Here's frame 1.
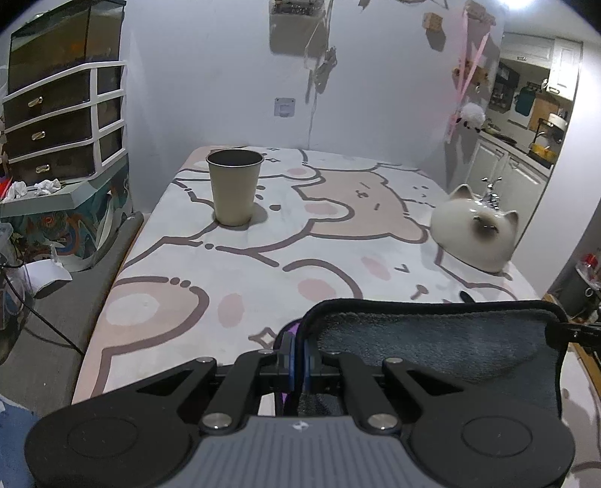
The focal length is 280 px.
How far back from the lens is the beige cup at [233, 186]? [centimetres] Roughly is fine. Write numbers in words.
Thirty-eight centimetres.

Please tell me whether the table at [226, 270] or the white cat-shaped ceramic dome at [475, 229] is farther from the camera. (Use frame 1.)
The white cat-shaped ceramic dome.

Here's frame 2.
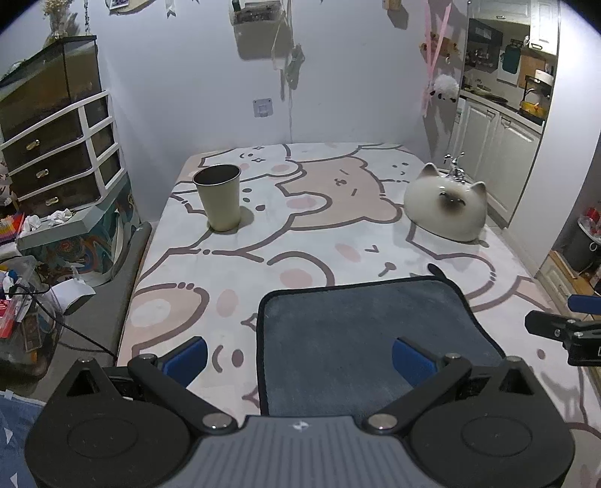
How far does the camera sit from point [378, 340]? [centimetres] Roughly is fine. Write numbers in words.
Thirty-three centimetres.

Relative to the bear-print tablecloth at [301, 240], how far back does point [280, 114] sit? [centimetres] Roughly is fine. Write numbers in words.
Twenty-seven centimetres.

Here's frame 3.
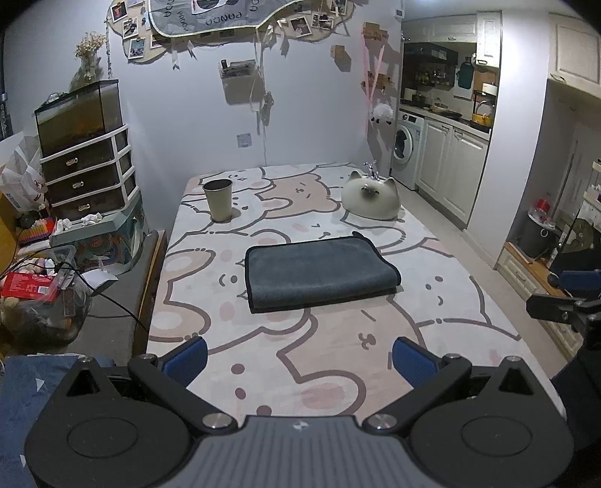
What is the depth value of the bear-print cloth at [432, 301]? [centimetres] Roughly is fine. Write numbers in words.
Fifty-three centimetres.

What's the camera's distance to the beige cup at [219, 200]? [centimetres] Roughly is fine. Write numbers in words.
Seventy-two centimetres.

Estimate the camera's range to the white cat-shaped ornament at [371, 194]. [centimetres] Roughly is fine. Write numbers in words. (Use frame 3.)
Seventy-four centimetres.

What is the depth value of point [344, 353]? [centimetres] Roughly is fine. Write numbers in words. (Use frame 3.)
Forty-four centimetres.

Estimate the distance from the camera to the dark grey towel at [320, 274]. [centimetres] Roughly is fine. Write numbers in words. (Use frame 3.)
Fifty-seven centimetres.

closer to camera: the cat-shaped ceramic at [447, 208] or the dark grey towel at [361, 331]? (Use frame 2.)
The dark grey towel.

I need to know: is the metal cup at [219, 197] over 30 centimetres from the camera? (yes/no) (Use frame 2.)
Yes.

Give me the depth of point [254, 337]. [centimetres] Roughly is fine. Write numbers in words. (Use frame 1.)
Twenty-eight centimetres.

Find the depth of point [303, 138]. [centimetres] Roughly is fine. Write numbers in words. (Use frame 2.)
Eighty-two centimetres.

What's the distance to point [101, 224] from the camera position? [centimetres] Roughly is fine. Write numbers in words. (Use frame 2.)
Sixty-three centimetres.

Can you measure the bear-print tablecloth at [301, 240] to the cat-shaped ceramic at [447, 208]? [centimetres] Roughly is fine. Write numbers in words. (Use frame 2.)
Twenty-eight centimetres.

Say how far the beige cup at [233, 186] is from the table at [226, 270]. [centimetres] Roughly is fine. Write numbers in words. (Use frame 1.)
Twelve centimetres.

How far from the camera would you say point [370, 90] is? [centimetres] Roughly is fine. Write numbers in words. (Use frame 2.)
Seventy-one centimetres.

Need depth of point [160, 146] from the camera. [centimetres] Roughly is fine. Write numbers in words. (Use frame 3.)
Ninety-six centimetres.

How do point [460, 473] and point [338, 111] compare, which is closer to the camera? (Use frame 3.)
Point [460, 473].

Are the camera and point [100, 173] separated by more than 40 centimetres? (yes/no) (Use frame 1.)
Yes.

